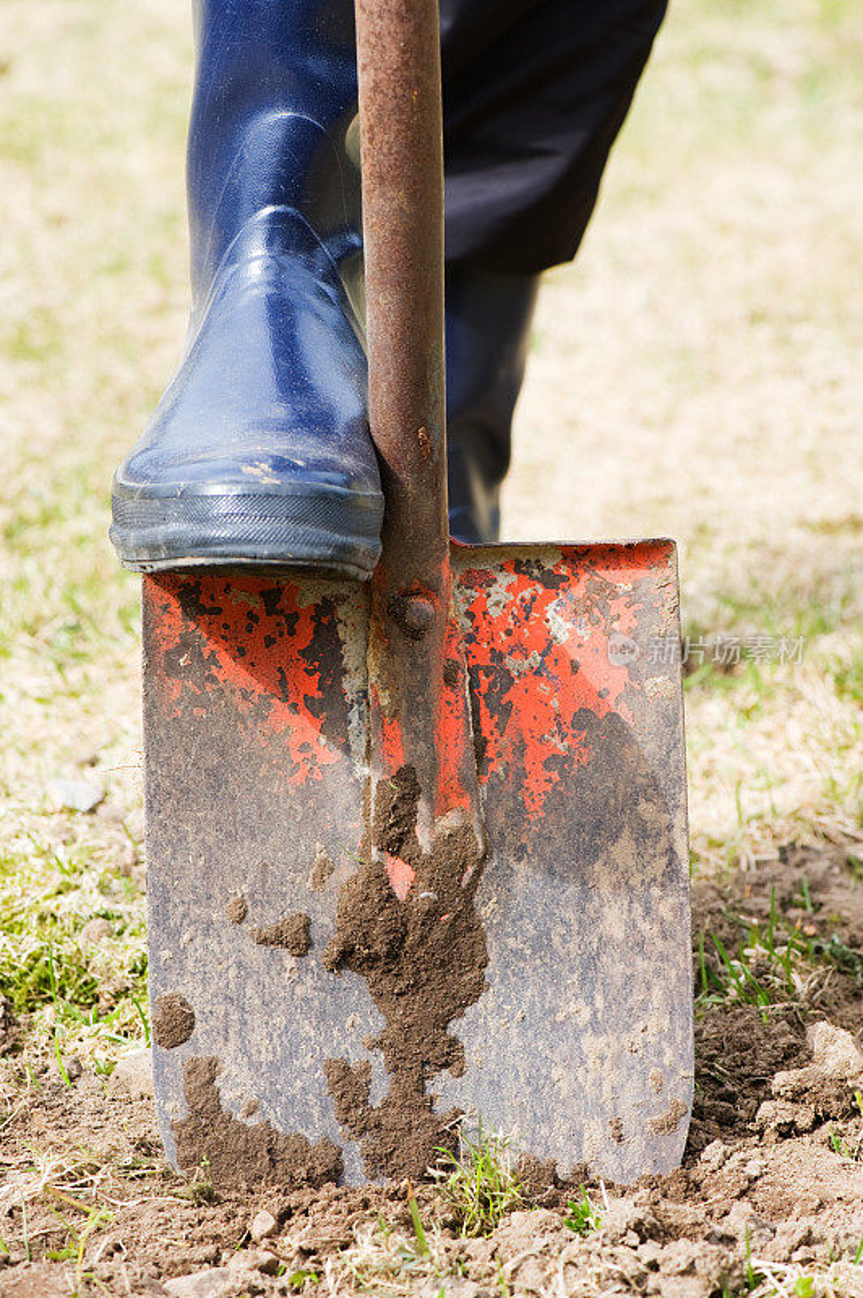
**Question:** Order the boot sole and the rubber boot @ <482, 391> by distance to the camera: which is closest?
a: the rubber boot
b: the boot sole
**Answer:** b

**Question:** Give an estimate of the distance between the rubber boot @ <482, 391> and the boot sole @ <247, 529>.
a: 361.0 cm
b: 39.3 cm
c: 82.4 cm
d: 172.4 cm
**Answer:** b

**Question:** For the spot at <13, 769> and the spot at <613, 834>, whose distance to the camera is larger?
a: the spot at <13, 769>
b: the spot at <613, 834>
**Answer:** a

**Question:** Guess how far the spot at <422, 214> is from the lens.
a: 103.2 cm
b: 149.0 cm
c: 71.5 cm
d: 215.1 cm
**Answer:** c

